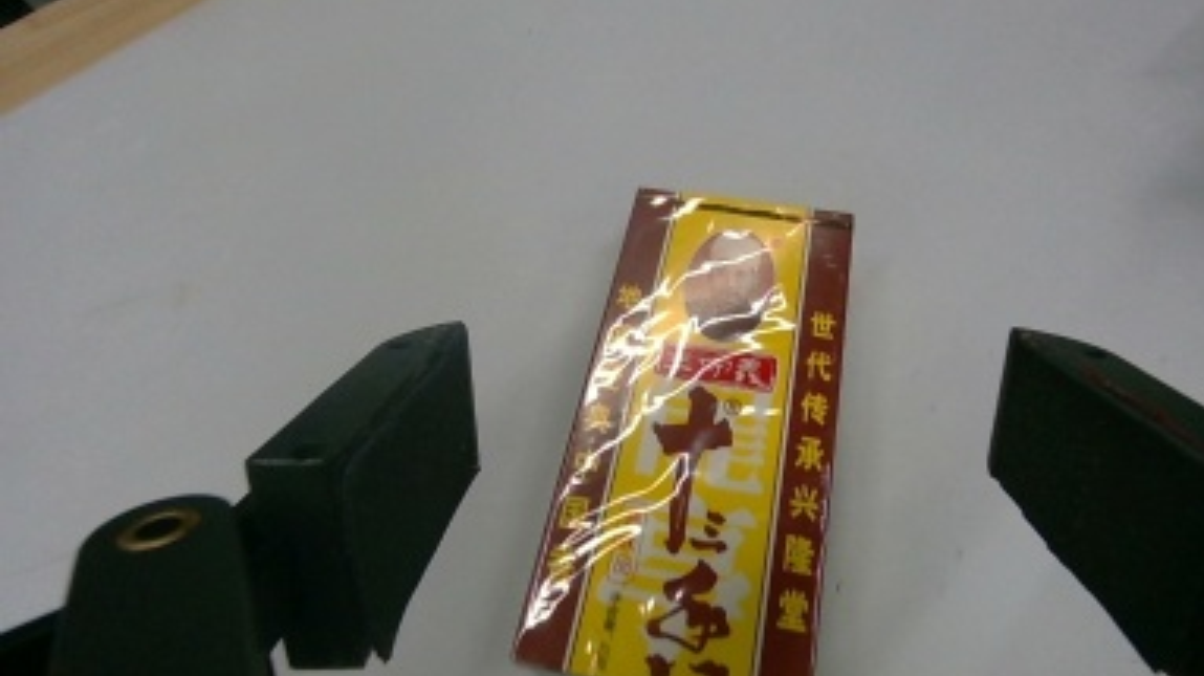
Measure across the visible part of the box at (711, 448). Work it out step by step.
True size ≈ 5.6 cm
Edge pixels: (574, 431), (830, 463)
Size in the image = √((830 - 574)² + (463 - 431)²) = 258 px
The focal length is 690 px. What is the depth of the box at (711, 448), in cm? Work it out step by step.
Depth = focal length × true size / size in the image = 690 × 5.6 / 258 = 15.0 cm
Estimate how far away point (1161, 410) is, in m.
0.072
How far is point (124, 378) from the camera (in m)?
0.190
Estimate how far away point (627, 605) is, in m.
0.134
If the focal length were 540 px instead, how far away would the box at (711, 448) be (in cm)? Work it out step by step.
Depth = focal length × true size / size in the image = 540 × 5.6 / 258 = 11.7 cm
